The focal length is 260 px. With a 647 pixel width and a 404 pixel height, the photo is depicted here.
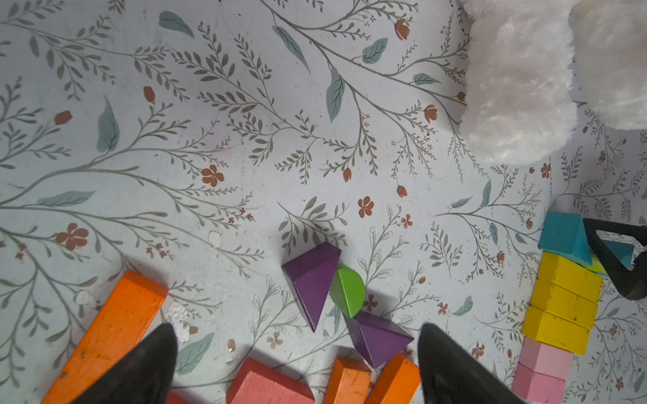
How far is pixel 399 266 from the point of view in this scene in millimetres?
239

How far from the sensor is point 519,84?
19.0cm

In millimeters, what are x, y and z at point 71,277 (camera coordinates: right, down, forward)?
(-154, 43, 148)

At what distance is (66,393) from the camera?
0.143 metres

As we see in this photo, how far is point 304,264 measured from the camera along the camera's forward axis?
0.193 m

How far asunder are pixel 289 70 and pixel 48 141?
0.524 feet

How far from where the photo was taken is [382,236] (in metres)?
0.232

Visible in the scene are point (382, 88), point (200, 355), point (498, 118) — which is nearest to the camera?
point (200, 355)

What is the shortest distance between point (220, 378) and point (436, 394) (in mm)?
159

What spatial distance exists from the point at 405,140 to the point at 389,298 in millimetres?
133

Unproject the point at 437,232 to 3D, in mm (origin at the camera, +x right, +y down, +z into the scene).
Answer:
(103, 26, 253)

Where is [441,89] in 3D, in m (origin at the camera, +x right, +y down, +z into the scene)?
(0.109, -0.099, 0.250)

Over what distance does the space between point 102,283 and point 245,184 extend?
106 mm

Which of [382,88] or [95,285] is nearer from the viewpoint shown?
[95,285]

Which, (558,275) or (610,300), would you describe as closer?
(558,275)

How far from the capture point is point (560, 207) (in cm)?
31.8

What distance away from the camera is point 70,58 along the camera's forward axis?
142 mm

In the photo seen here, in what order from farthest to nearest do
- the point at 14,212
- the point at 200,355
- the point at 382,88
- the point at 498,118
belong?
the point at 382,88
the point at 498,118
the point at 14,212
the point at 200,355

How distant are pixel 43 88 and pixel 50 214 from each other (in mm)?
71

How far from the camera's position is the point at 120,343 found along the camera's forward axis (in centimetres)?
15.0

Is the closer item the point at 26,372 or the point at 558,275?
the point at 26,372

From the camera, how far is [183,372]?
0.236 ft

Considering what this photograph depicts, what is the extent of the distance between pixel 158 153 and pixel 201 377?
137 millimetres
